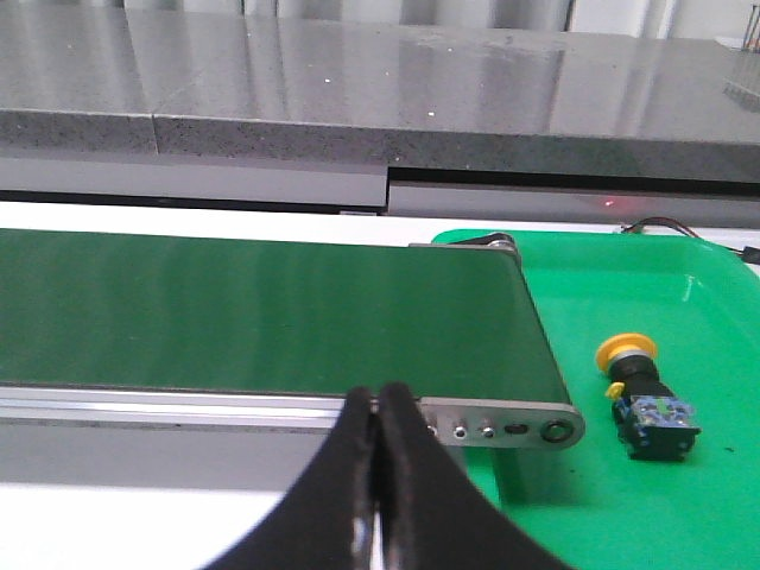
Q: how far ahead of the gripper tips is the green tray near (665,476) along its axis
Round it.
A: 0.18 meters.
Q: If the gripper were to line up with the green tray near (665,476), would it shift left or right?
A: Right.
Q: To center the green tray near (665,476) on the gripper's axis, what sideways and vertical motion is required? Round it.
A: 0.16 meters to the right, 0.16 meters down.
